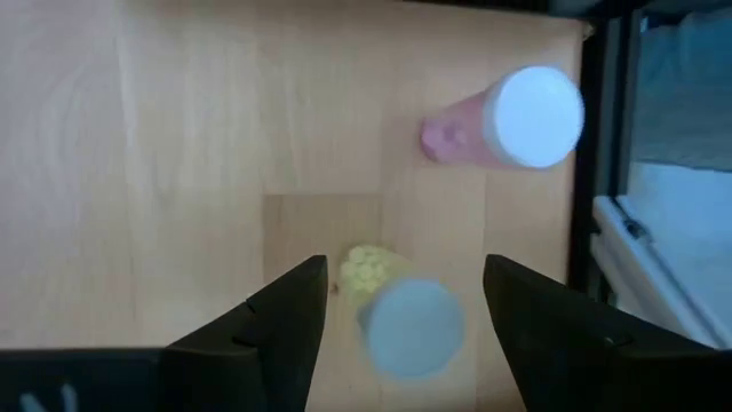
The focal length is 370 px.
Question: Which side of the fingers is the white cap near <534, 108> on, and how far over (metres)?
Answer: right 0.03

